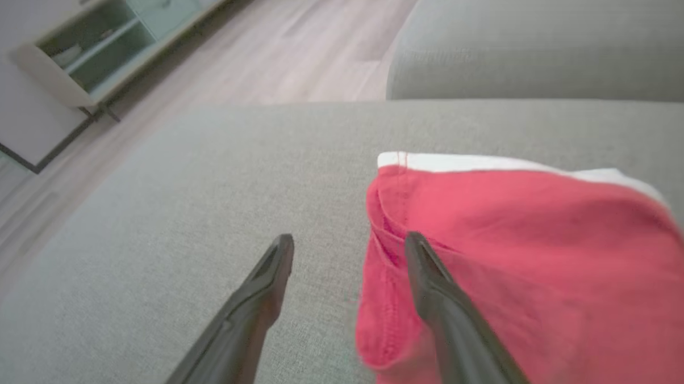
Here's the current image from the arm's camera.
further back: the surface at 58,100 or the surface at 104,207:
The surface at 58,100.
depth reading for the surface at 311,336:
172 millimetres.
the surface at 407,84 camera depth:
494 millimetres.
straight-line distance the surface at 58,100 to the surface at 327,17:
1691 millimetres.
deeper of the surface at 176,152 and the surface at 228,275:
The surface at 176,152.
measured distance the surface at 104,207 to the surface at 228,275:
318 millimetres.
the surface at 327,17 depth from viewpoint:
1749 millimetres.
